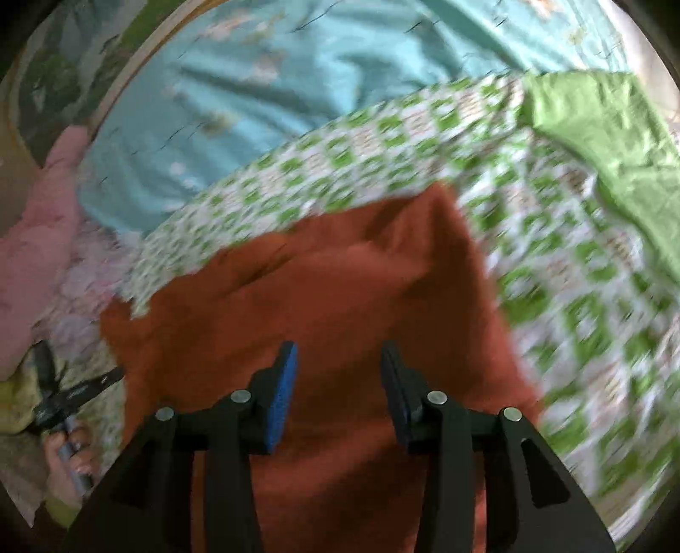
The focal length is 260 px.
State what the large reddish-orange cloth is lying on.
The reddish-orange cloth is lying on a green and white patterned fabric.
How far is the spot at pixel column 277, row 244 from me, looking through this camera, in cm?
Approx. 29.8 cm
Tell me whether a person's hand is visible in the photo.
Yes, a hand is visible at the lower left.
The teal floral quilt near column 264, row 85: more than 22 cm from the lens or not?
Yep
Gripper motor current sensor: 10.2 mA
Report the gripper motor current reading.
10.2 mA
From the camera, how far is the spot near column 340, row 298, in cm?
Approx. 22.2 cm
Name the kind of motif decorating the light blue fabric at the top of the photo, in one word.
Floral
